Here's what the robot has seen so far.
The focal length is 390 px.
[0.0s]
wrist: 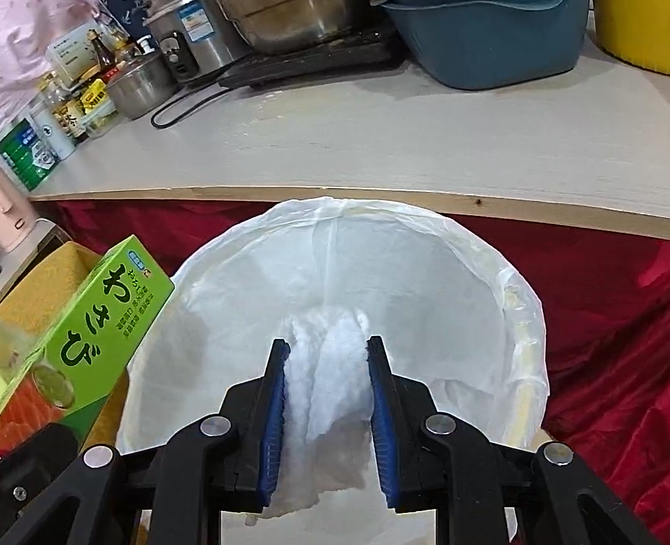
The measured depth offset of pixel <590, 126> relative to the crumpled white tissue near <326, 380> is 12.4 centimeters.
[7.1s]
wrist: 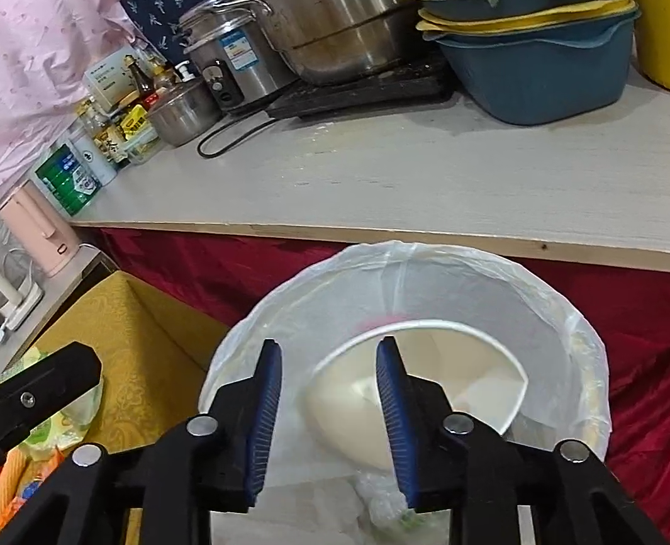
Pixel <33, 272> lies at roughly 82.3 centimeters from the camera.
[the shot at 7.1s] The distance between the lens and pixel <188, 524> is 5.3 centimeters.
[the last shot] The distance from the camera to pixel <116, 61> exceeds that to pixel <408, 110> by 58.7 centimeters.
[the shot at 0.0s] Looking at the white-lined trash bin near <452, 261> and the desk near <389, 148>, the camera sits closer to the white-lined trash bin.
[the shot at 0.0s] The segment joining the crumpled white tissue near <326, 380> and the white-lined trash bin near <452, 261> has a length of 14.8 centimeters.
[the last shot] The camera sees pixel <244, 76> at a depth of 66.6 centimeters.
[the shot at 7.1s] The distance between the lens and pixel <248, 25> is 60.8 centimeters.
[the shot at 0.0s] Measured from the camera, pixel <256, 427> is 8.2 centimeters away.
